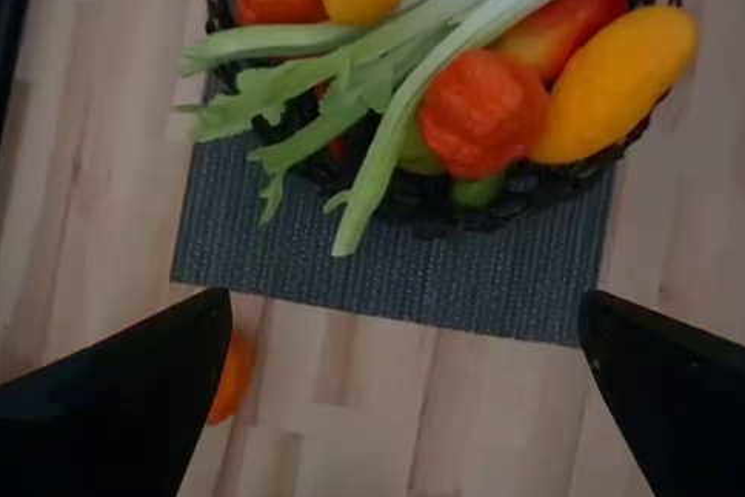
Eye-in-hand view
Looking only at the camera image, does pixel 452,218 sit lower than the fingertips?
No.
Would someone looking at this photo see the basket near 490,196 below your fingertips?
No.
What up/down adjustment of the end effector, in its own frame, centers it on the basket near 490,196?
Down 37 millimetres.
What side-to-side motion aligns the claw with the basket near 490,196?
Right 69 millimetres.
